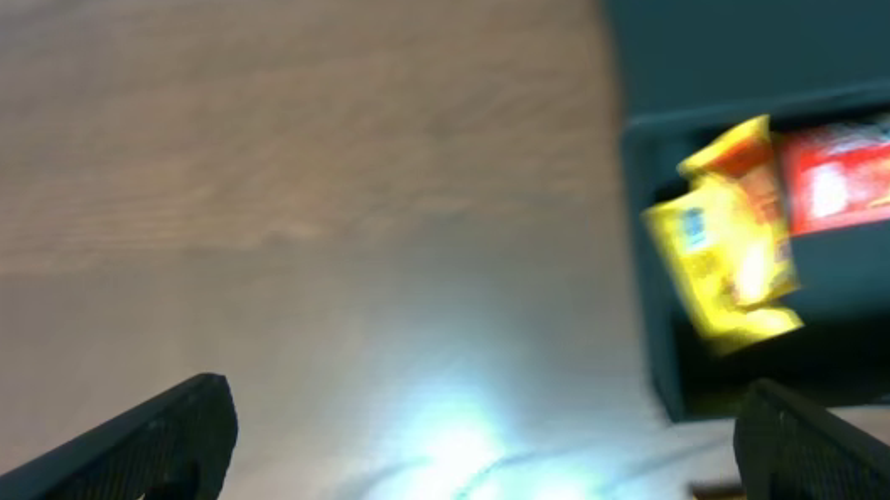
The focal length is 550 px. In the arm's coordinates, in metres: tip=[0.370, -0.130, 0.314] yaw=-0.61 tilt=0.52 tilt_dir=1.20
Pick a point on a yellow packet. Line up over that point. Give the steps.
Yellow packet: pixel (737, 160)
Spot straight below the gripper: (535, 277)
Error right in the image: about 0.127 m
Error up in the image: about 0.080 m
Image right, in the arm's axes = (cos(yaw), sin(yaw)) = (cos(-0.61), sin(-0.61)) = (0.820, -0.573)
Image up, in the arm's axes = (-sin(yaw), cos(yaw)) = (0.573, 0.820)
Move = error right * image right + error up * image up = 0.127 * (0.820, -0.573) + 0.080 * (0.573, 0.820) = (0.150, -0.007) m
New position = tip + move = (0.370, -0.130) + (0.150, -0.007) = (0.520, -0.137) m
Length of the move = sqrt(0.150^2 + (-0.007)^2) = 0.150 m
Lined up before the move (within 0.02 m)? 0.150 >= 0.02, so no
